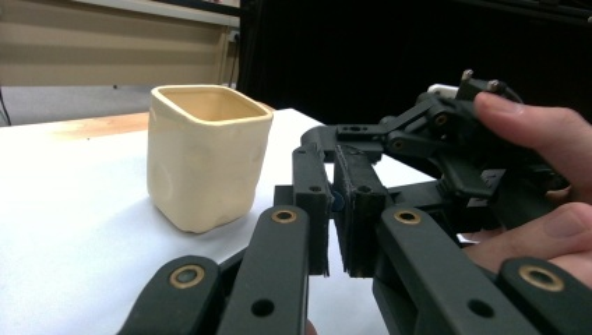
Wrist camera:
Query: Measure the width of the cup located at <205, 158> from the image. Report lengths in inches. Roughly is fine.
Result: 4 inches.
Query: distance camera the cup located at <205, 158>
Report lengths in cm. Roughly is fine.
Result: 23 centimetres.
